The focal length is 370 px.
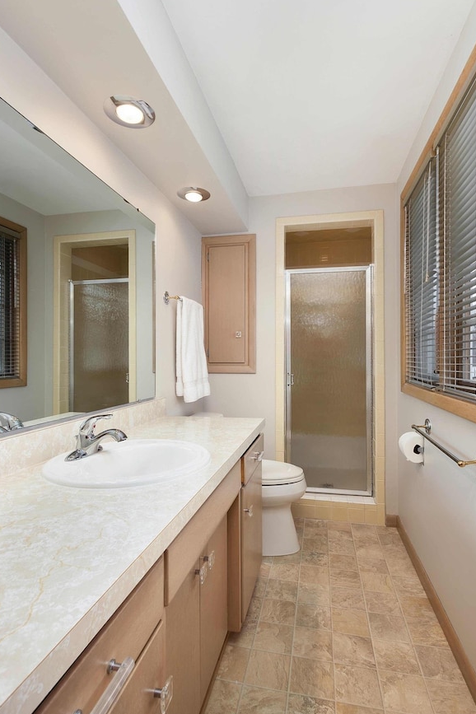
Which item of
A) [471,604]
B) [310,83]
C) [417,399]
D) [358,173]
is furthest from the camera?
[358,173]

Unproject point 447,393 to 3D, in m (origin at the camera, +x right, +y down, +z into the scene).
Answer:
(0.88, 0.15, 1.55)

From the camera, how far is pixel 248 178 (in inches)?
100

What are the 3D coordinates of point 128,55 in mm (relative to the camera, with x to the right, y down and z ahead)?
(-323, -895, 1107)

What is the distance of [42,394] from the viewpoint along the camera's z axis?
1201mm

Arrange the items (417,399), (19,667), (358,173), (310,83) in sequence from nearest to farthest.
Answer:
(19,667), (310,83), (417,399), (358,173)

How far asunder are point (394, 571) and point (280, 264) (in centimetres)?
207

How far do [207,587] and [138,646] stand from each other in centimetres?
53

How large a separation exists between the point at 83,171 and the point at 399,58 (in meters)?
1.35

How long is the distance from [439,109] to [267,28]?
32.6 inches

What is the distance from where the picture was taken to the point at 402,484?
7.94 feet

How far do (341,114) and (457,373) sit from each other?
1386mm

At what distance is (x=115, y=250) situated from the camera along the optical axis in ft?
5.44

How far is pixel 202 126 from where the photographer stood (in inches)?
65.3

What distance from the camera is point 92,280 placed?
147 cm

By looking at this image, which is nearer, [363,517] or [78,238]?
[78,238]

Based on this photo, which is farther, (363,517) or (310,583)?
(363,517)

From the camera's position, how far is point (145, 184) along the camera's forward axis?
6.18 feet

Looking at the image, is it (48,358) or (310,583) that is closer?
(48,358)

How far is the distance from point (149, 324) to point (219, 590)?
122 centimetres

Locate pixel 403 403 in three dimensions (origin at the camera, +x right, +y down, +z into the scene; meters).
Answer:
(1.07, 0.30, 2.38)

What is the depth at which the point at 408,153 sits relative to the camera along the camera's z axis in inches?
86.2

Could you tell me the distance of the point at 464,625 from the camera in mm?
1318
